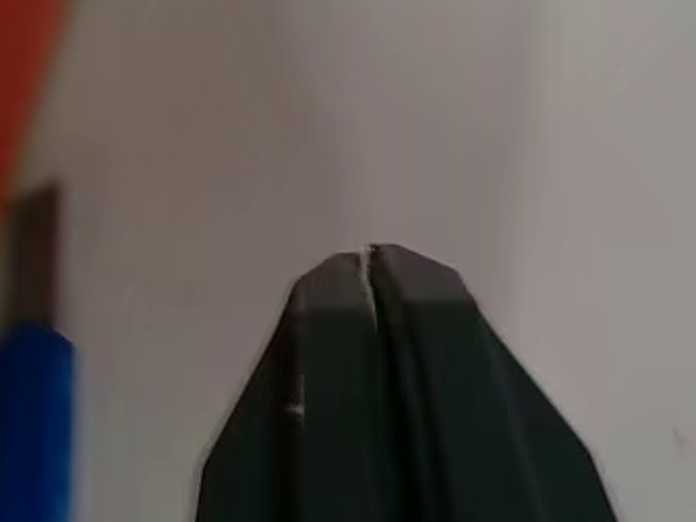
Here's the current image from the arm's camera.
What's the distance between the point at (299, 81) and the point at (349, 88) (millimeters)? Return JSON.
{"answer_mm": 10}
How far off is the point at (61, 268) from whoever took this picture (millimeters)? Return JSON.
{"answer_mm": 139}
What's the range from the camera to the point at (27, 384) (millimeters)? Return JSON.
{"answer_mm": 131}
